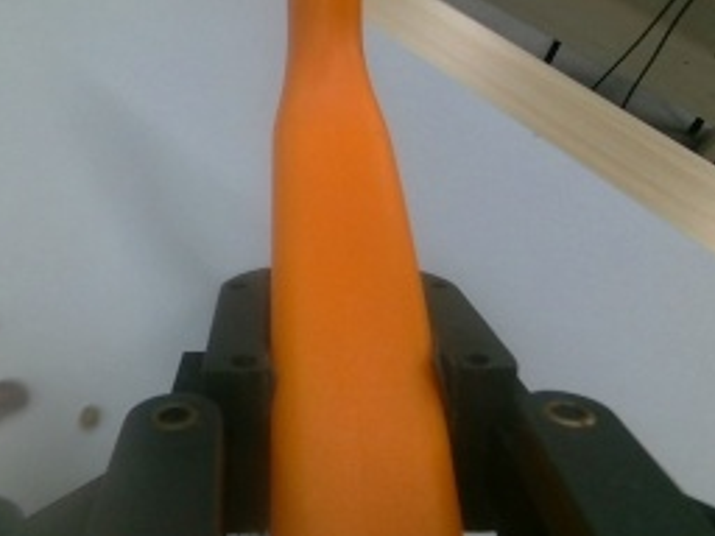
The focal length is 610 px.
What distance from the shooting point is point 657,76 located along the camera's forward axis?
4.016ft

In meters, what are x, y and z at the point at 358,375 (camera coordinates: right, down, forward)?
(0.000, 0.013, 0.076)

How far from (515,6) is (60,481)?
4.524ft

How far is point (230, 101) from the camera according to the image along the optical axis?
226mm

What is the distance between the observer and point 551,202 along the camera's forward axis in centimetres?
23.4

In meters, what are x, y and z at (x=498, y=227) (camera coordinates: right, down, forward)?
(0.047, -0.014, 0.216)

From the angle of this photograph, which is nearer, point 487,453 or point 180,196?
point 487,453

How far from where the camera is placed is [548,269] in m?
0.209

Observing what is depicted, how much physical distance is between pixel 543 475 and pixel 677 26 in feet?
4.285

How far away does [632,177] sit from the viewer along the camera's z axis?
0.294 m

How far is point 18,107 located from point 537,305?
0.183 meters

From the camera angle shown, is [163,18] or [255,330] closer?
[255,330]

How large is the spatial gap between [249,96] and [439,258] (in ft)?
0.318

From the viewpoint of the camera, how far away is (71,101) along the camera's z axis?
204mm

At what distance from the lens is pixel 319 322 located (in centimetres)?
7.8

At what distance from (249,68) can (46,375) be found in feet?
0.503

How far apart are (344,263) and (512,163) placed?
0.179 m

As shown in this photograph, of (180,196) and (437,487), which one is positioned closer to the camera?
(437,487)

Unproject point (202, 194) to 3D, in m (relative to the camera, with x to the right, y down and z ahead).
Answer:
(-0.050, -0.024, 0.191)

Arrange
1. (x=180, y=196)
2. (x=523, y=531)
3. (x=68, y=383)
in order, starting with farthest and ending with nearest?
(x=180, y=196)
(x=68, y=383)
(x=523, y=531)

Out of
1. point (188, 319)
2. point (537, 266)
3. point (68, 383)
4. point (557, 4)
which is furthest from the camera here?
point (557, 4)

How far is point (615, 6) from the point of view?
3.932 ft

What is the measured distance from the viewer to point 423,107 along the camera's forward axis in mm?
254
